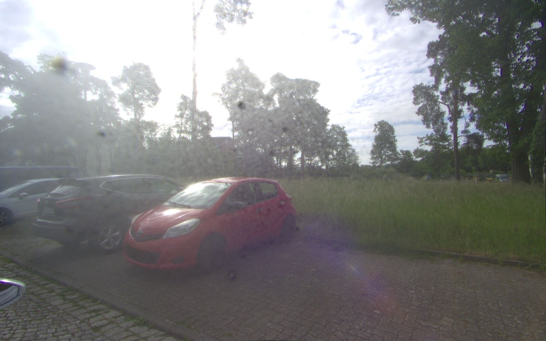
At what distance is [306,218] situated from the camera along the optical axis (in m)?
8.20

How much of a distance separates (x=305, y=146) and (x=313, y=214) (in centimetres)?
5184

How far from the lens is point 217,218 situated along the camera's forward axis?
466 centimetres

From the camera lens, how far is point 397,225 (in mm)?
6435

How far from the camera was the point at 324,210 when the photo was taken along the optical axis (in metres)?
7.82

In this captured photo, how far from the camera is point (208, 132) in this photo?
68.3 m

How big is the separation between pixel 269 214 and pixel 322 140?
47504mm

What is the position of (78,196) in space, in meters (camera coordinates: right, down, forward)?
(-3.76, 0.39, 5.41)

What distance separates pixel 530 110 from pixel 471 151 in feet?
45.2

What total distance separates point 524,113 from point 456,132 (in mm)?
12978

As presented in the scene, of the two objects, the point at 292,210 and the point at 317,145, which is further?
the point at 317,145

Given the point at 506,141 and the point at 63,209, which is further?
the point at 506,141

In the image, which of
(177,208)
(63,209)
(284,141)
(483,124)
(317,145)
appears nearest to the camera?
(177,208)

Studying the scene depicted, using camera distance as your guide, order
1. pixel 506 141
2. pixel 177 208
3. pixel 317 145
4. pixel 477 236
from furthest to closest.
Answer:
pixel 317 145
pixel 506 141
pixel 477 236
pixel 177 208

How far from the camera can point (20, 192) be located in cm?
946

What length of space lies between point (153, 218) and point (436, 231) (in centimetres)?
561

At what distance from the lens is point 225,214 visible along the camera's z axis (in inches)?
192

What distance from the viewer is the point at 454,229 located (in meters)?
6.03

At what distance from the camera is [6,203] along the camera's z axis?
913 centimetres

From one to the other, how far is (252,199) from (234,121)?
47116 millimetres

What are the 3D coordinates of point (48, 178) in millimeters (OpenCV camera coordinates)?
(-8466, 85, 10511)

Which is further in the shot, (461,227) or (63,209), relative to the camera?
(461,227)

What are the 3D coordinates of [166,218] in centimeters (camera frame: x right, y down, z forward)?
(-172, 66, 449)
